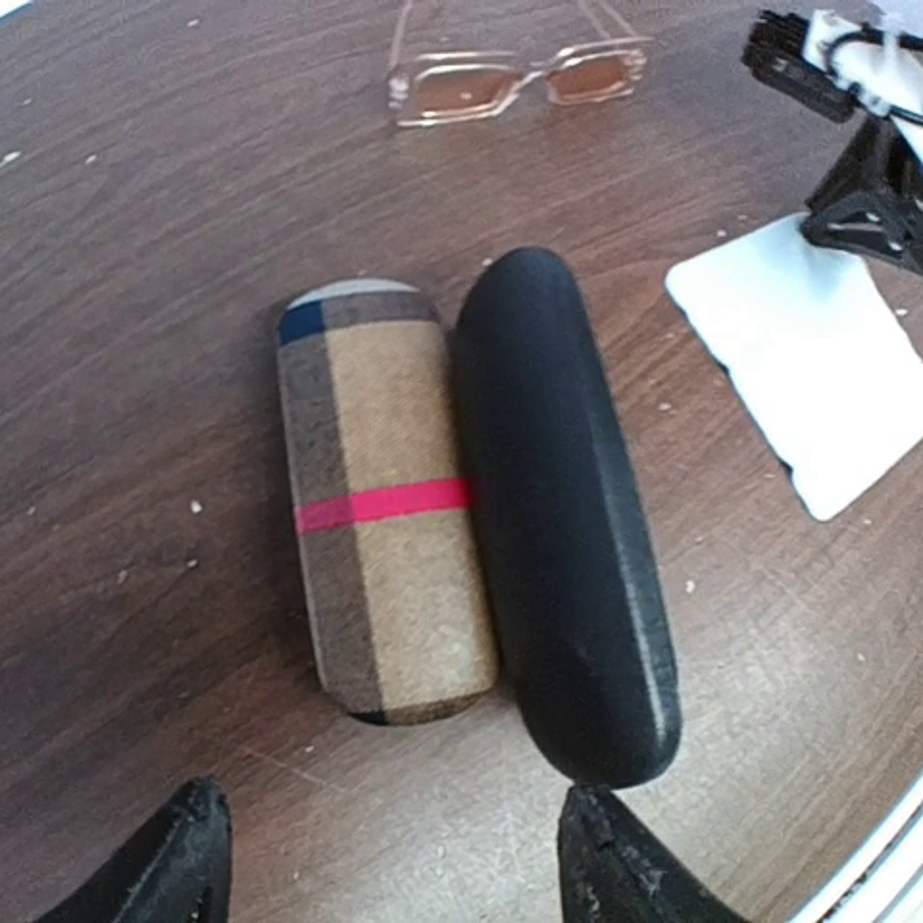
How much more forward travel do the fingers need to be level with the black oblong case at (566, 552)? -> 0.07 m
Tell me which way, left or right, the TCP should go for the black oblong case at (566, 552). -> Right
